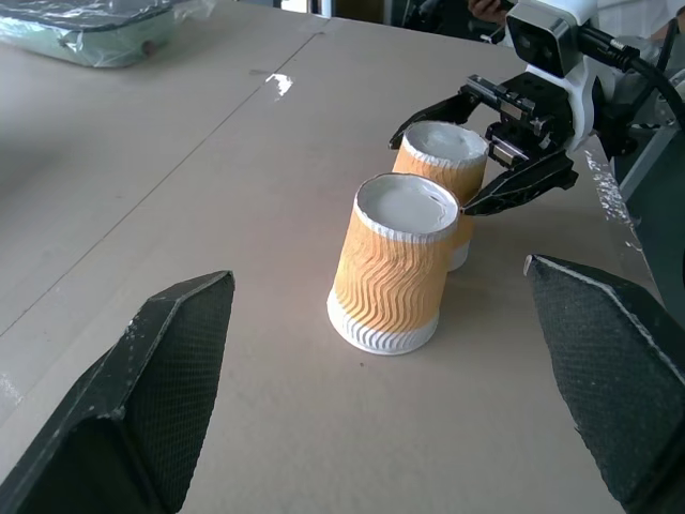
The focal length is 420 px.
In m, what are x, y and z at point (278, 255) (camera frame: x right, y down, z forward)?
(-0.046, -0.003, 0.302)

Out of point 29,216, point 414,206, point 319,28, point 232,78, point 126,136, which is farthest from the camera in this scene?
point 319,28

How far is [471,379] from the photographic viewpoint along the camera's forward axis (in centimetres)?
24.5

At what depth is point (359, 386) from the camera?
0.237 m

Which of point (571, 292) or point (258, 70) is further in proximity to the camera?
point (258, 70)

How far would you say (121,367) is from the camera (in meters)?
0.062

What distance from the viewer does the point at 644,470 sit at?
0.208ft

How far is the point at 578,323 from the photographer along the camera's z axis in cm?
8.1

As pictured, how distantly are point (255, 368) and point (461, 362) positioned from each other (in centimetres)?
12.2

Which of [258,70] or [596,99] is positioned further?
[258,70]

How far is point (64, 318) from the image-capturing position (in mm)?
252

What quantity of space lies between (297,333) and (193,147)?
0.756ft

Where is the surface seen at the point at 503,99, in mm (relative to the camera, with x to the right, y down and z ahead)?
(109, -109, 282)

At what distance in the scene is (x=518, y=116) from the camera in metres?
0.278

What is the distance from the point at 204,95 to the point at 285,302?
30.7 cm

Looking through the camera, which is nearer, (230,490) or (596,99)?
(230,490)

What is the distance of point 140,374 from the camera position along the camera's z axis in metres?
0.061

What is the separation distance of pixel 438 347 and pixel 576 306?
0.185 m

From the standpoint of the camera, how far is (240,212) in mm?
332

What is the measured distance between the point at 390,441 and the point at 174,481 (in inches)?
6.59

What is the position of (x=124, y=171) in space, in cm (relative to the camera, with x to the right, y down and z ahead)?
(-18.7, -7.6, 35.8)

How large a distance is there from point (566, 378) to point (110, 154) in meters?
0.403

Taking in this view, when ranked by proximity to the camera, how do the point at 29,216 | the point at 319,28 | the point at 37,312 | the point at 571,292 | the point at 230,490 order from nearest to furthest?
1. the point at 571,292
2. the point at 230,490
3. the point at 37,312
4. the point at 29,216
5. the point at 319,28
